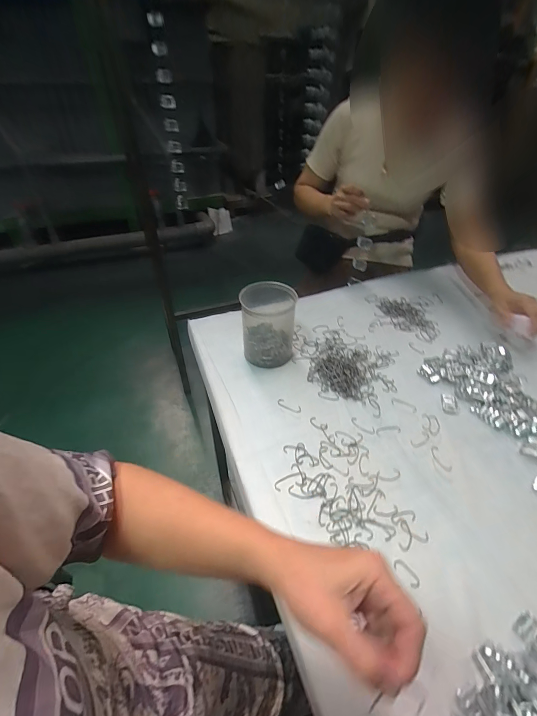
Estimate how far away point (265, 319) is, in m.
0.594
